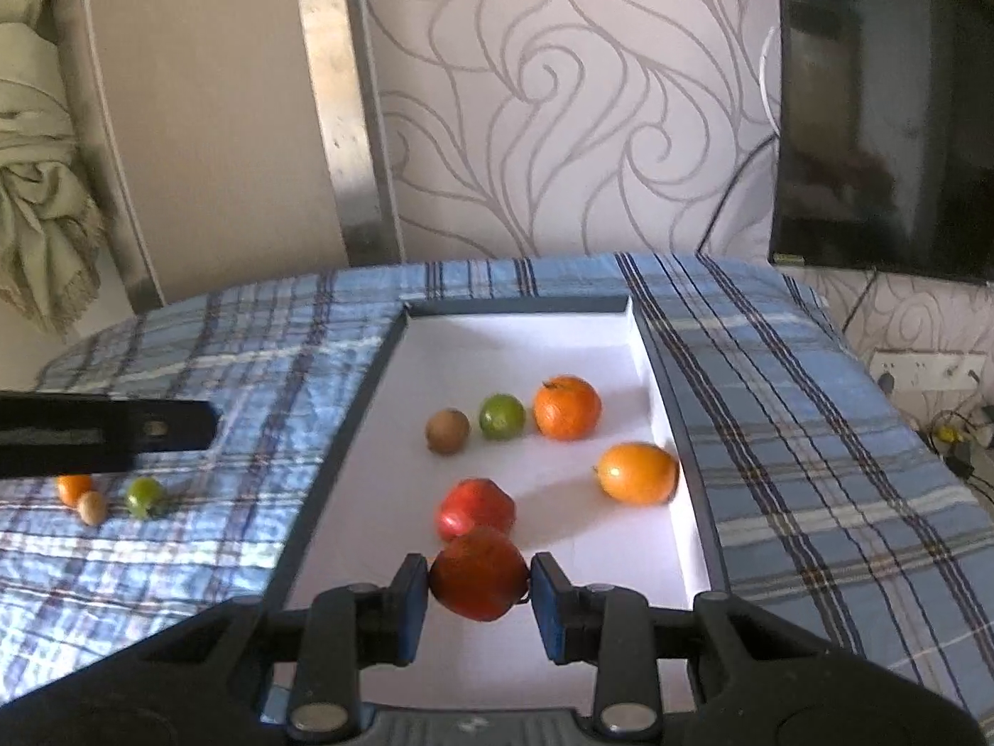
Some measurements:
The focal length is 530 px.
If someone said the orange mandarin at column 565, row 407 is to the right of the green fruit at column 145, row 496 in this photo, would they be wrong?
no
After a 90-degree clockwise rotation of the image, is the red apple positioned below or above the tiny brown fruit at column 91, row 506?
below
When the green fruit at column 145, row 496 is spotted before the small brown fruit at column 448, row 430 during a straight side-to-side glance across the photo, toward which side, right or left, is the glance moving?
right
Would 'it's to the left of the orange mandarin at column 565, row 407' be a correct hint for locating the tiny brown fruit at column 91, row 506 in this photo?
yes
